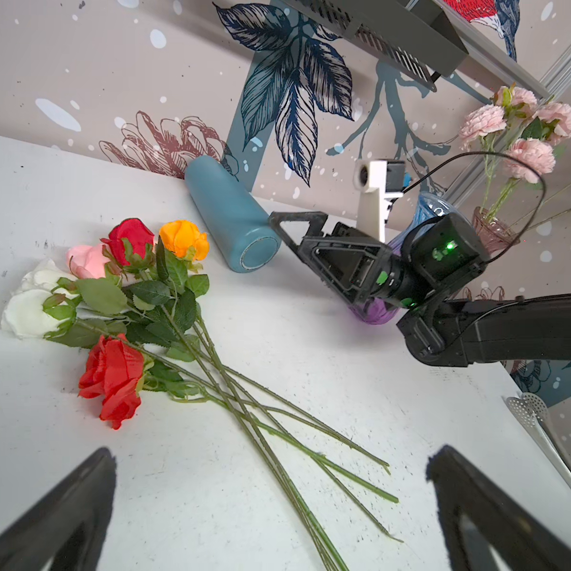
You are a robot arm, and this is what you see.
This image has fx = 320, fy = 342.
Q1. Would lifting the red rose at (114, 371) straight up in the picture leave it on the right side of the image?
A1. No.

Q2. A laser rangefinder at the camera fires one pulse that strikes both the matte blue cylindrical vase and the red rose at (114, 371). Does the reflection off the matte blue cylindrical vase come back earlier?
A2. No.

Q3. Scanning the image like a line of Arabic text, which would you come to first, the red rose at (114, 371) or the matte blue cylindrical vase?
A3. The matte blue cylindrical vase.

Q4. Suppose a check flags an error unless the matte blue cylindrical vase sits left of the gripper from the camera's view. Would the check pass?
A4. Yes.

